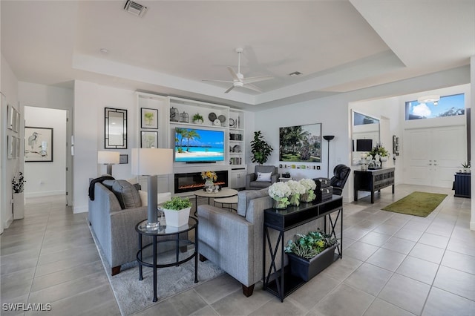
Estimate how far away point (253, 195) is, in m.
2.152
